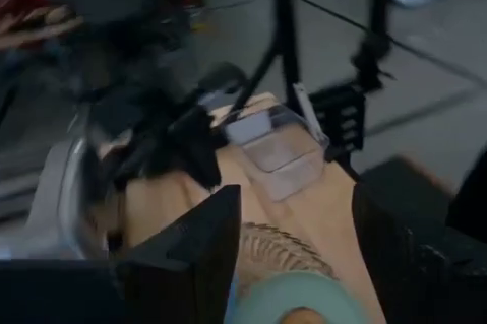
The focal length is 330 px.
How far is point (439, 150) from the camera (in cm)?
206.7
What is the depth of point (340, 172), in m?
0.726
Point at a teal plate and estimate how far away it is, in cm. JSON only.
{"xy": [297, 288], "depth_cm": 50.2}
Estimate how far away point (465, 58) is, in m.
2.962
